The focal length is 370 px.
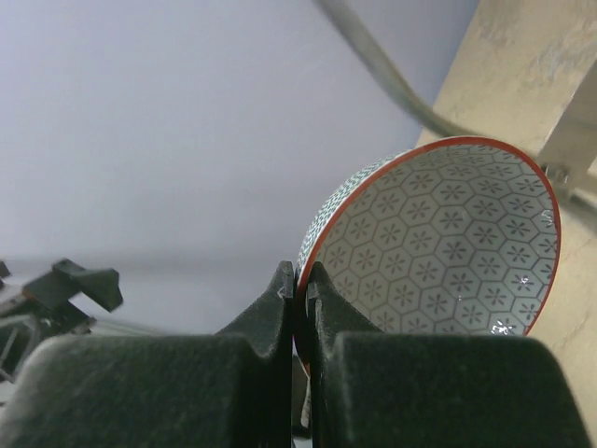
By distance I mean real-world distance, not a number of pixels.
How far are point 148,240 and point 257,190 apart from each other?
233 millimetres

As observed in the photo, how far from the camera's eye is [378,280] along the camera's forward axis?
0.174m

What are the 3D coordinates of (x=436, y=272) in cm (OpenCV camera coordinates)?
(6.5, 2.1, 18.0)

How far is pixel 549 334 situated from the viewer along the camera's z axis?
243mm

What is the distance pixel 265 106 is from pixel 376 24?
0.202 metres

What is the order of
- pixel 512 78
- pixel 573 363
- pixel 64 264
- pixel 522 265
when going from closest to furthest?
pixel 522 265
pixel 573 363
pixel 512 78
pixel 64 264

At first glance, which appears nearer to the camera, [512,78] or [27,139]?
[512,78]

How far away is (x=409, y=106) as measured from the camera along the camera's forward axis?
17.8 cm

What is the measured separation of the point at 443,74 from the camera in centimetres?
54.6

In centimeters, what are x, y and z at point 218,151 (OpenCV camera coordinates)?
(-14.3, -12.9, 61.0)

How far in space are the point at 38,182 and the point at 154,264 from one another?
0.243 metres

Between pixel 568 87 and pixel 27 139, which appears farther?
pixel 27 139

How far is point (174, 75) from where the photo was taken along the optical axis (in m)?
0.559

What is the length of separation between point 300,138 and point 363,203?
1.526ft

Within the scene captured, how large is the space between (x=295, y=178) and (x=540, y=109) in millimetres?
385

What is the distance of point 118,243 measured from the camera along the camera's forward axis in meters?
0.687

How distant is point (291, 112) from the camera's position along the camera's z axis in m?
0.581

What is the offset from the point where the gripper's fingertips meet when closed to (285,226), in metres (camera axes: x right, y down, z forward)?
(-0.033, -0.021, 0.516)

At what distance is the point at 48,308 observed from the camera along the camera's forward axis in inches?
17.37

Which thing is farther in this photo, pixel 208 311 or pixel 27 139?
pixel 208 311

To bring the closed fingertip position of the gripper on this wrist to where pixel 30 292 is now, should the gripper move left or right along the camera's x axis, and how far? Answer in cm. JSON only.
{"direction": "left", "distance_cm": 33.3}

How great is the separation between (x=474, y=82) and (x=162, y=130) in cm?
46.3

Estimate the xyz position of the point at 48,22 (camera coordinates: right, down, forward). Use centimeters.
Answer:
(-37.2, -29.9, 52.5)

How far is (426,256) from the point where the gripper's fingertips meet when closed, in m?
0.067

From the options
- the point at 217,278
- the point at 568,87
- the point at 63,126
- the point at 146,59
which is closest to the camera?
the point at 568,87

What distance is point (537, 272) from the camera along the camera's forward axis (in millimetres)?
166

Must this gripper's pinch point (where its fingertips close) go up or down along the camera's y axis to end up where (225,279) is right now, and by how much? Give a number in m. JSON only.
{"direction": "down", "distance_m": 0.083}
